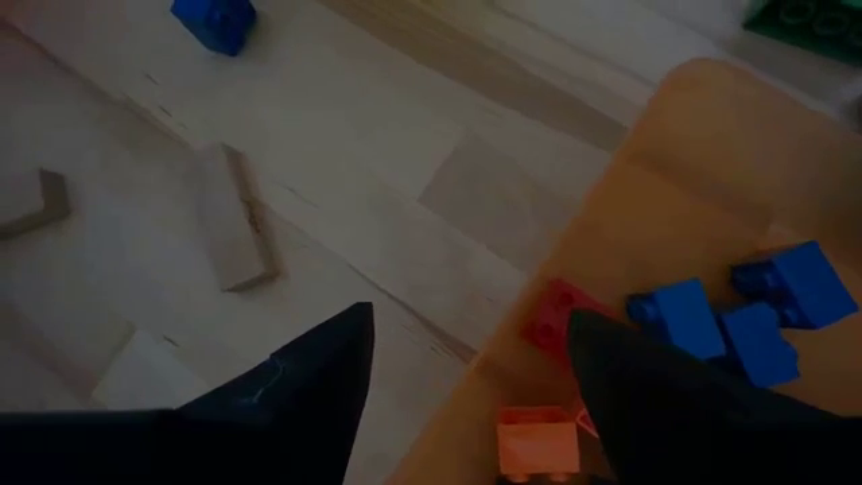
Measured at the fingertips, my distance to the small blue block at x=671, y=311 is four inches.
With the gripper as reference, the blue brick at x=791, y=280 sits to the right.
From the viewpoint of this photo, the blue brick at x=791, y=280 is seven inches away.
